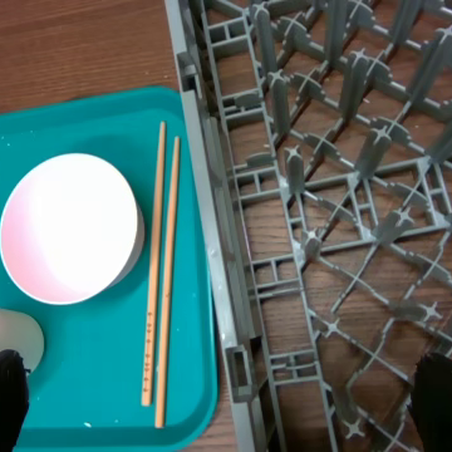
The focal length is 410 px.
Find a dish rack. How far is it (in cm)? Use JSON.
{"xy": [427, 212], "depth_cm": 30.1}
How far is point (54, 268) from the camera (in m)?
0.347
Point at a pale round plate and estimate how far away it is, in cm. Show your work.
Pixel: (73, 221)
Opposite edges: (2, 262), (134, 196)
Apparent span = √((134 - 2)² + (262 - 196)²) = 148 px
Physical span ≈ 11.9 cm
Depth = focal length · physical span / apparent span = 410 · 11.9 / 148 = 33.0 cm
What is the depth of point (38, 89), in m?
0.414
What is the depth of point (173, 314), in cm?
33.7
